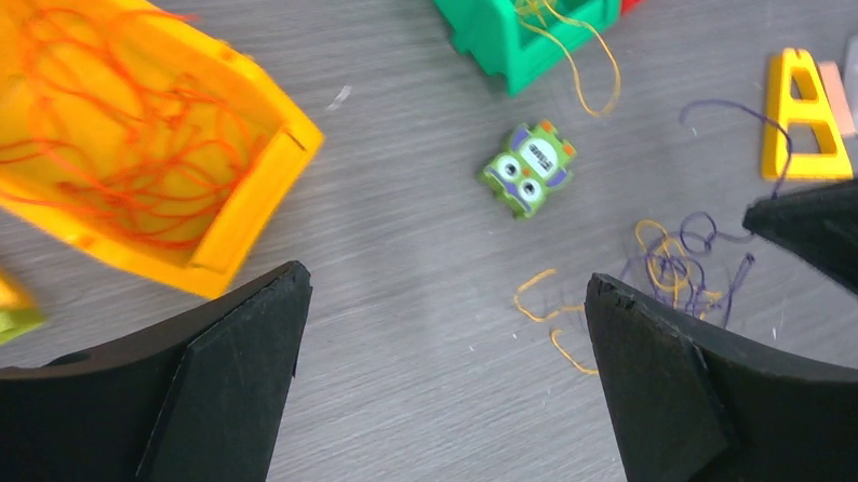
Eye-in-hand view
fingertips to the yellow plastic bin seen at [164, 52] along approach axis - 15.8 centimeters
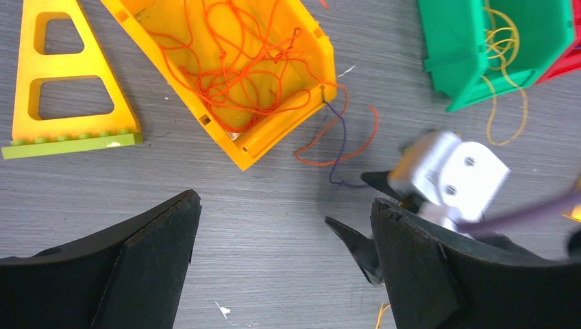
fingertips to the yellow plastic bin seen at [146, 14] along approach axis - 19.7 centimeters
